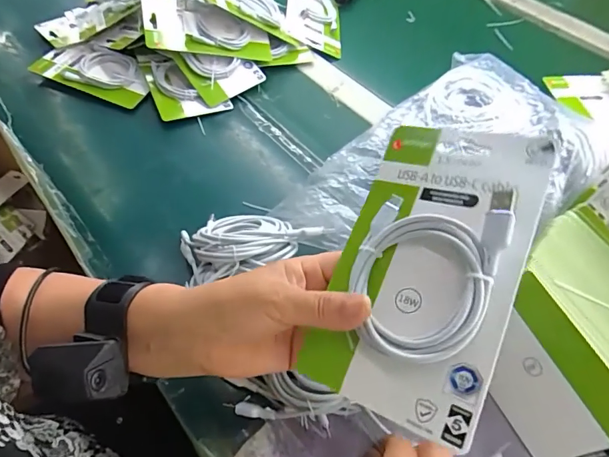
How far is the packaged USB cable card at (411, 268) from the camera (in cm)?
24.2
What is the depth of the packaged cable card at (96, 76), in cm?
61.5
